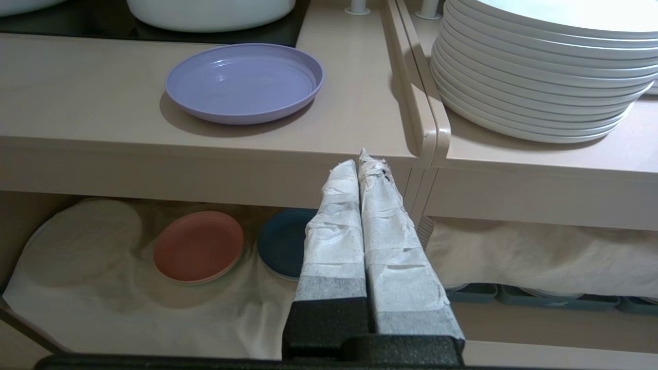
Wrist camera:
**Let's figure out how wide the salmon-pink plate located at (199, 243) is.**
194 mm

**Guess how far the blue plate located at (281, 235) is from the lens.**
747 mm

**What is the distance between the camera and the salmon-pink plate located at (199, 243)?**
739 mm

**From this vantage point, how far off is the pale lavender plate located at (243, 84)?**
432 mm

